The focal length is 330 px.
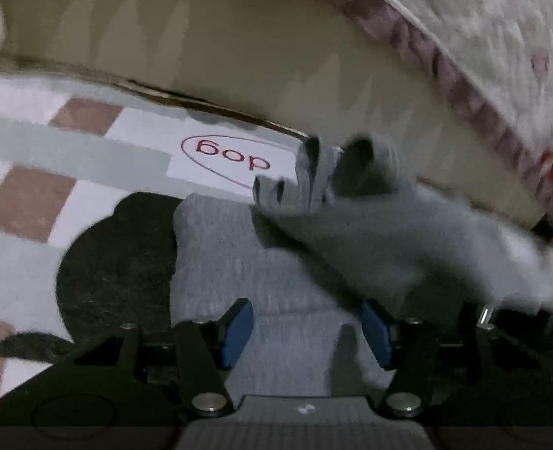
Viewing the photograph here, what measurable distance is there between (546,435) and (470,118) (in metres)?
0.467

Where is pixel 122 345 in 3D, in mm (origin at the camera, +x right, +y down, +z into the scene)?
(-46, 35, 85)

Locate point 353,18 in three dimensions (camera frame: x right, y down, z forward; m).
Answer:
(0.083, -0.237, 0.319)

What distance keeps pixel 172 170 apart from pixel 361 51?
259 mm

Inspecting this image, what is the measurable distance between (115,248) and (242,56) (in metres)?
0.270

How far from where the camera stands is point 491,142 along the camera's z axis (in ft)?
1.380

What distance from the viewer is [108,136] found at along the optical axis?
11.37 inches

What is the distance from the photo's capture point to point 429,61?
0.346m

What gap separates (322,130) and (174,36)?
0.229 metres

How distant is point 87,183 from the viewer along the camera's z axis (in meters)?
0.242

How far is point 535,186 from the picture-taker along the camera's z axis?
47.4cm

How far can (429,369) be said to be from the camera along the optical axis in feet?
0.229

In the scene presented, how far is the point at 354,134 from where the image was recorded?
0.435m

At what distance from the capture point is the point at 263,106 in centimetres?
40.5

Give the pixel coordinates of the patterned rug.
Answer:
(12,194)

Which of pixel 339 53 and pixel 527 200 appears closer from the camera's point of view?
pixel 339 53

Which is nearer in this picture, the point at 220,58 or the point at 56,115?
the point at 56,115

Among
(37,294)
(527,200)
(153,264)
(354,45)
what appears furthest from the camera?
(527,200)
